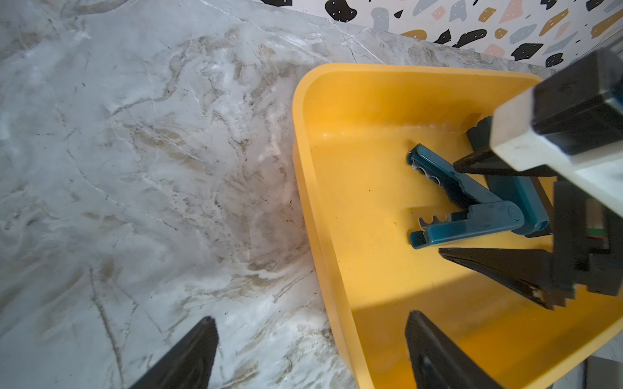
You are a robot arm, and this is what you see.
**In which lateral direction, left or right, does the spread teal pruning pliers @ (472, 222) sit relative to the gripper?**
right

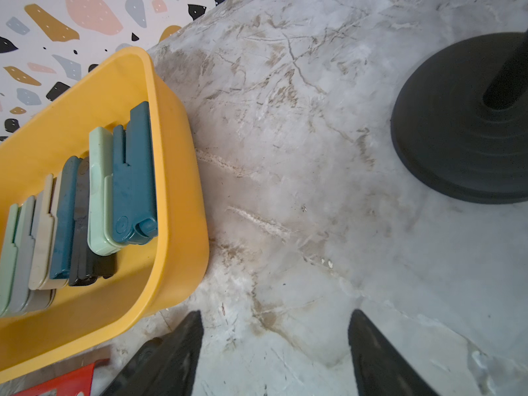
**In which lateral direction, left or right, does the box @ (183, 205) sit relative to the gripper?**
left

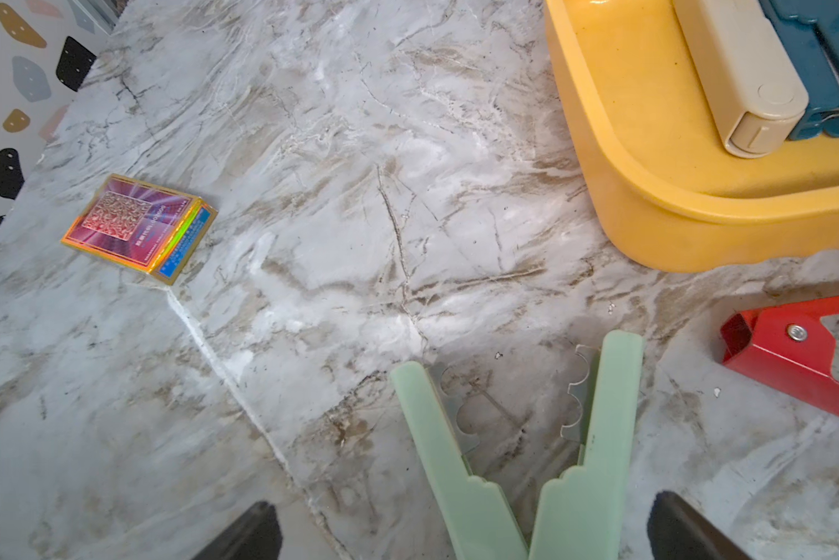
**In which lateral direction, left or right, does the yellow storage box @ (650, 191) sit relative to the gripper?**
right

